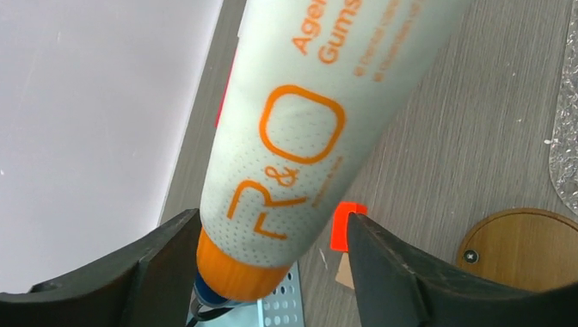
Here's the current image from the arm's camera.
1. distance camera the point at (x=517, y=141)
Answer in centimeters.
32.9 centimeters
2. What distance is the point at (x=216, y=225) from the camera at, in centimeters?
10.9 centimeters
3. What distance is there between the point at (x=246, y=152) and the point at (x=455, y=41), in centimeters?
36.4 centimeters
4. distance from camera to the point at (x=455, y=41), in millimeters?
385 millimeters
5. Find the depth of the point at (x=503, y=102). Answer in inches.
13.5 inches
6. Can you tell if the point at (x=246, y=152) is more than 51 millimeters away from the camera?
yes
